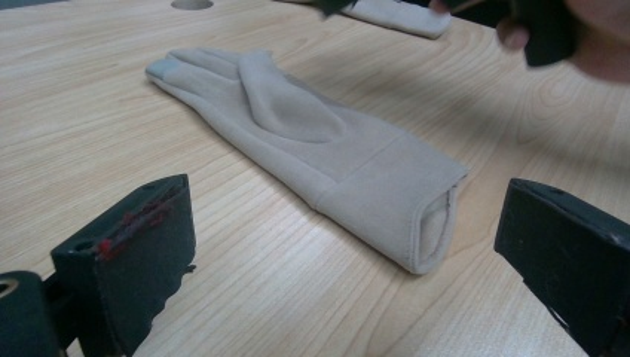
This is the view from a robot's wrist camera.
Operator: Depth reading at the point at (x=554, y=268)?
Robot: Depth: 2.8 inches.
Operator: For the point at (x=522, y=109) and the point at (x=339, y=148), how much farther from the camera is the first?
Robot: Something like 2.2 inches.
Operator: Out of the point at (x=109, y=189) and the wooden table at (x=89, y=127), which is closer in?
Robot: The point at (x=109, y=189) sits closer.
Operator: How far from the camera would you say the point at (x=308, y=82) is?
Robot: About 10.3 inches from the camera.
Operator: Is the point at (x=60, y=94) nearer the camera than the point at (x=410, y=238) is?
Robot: nope
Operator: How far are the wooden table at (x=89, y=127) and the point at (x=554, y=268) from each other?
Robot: Roughly 9.4 inches.
